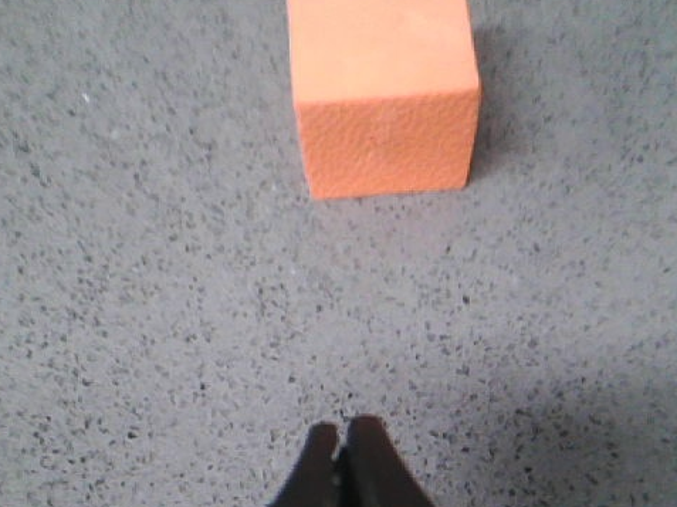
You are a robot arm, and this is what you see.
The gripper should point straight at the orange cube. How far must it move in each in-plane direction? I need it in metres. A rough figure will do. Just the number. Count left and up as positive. [-0.01, 0.06]
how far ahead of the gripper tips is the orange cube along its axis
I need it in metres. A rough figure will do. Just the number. 0.13
